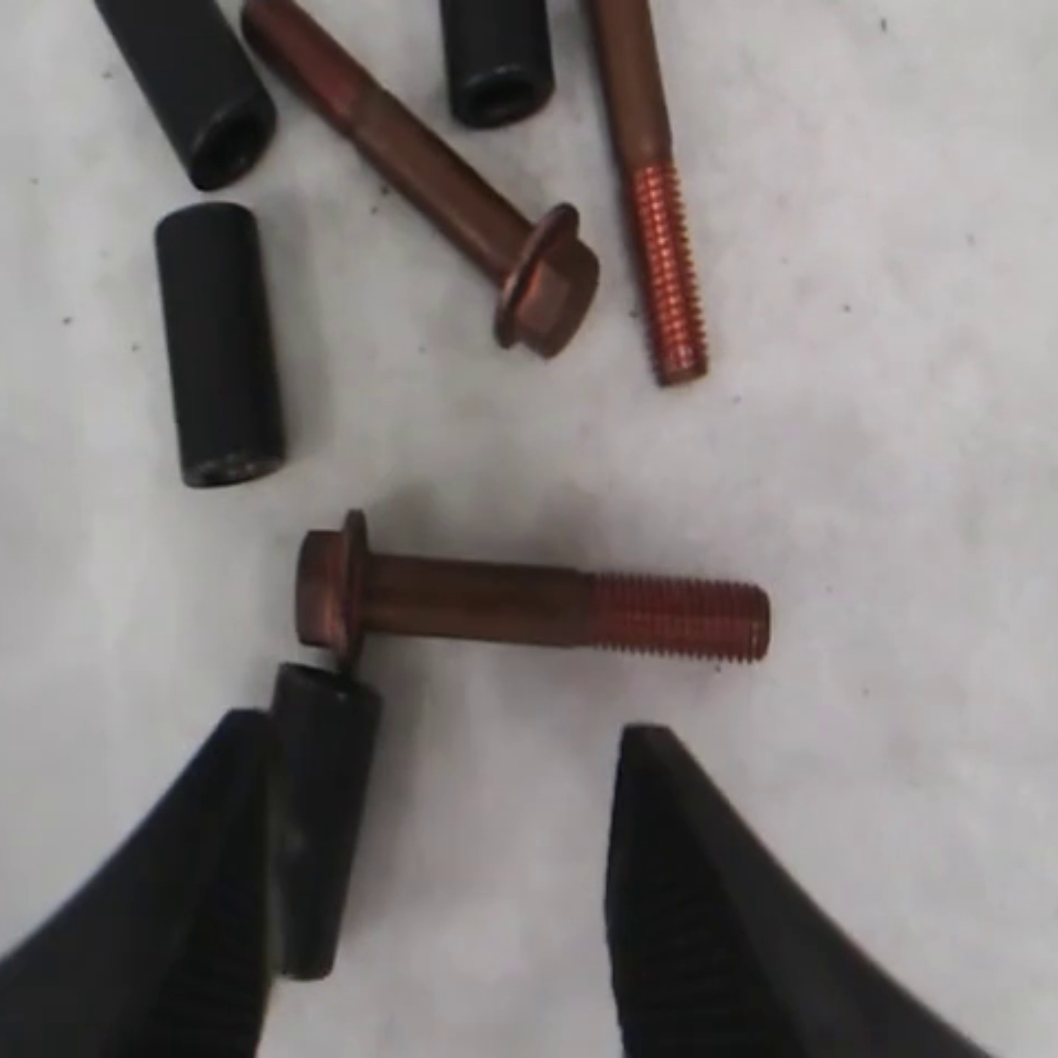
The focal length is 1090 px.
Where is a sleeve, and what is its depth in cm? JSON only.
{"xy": [325, 827], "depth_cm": 15.5}
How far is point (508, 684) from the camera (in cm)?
16.4
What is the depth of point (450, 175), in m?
0.165
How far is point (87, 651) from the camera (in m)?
0.178
